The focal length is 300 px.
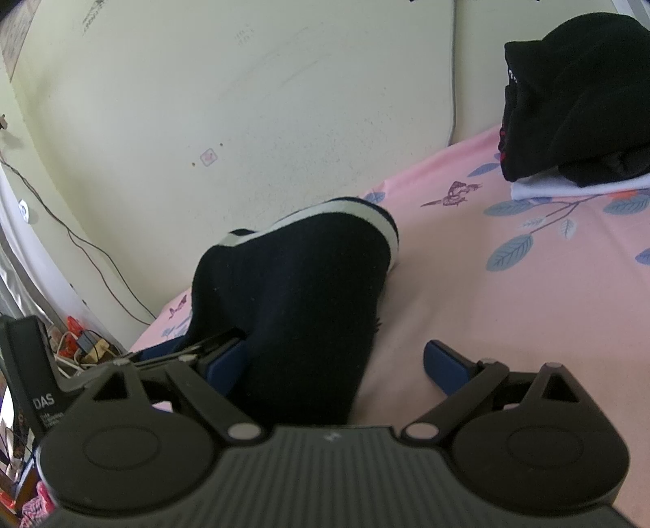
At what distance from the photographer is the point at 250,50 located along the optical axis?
1.191ft

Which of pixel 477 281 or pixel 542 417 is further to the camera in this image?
pixel 477 281

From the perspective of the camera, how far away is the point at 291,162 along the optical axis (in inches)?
18.37

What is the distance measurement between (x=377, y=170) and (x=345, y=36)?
0.22 meters

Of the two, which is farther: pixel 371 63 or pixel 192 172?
pixel 192 172

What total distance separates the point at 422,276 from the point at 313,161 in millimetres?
312

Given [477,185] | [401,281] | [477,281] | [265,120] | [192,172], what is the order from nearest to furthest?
[477,281] → [401,281] → [477,185] → [265,120] → [192,172]

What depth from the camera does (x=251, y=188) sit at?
20.13 inches

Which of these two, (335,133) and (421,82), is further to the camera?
(335,133)

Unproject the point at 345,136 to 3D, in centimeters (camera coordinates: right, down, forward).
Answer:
(1.9, -20.0, 42.2)

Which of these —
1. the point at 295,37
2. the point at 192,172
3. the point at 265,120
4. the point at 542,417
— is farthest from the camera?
the point at 192,172

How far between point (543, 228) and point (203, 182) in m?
0.55

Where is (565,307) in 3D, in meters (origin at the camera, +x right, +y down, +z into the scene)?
(0.119, 0.020, 0.118)

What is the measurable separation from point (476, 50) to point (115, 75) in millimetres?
685

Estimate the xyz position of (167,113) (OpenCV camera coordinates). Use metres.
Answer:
(-0.315, -0.294, 0.449)

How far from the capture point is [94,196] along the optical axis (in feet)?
1.99

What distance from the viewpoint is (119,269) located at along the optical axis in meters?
0.75

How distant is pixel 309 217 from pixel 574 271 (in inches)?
7.41

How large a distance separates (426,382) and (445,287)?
0.08m

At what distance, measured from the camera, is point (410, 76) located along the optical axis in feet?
1.13

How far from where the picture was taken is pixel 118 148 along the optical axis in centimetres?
51.0

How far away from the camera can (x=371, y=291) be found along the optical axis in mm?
180

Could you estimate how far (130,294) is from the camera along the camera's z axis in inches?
30.26
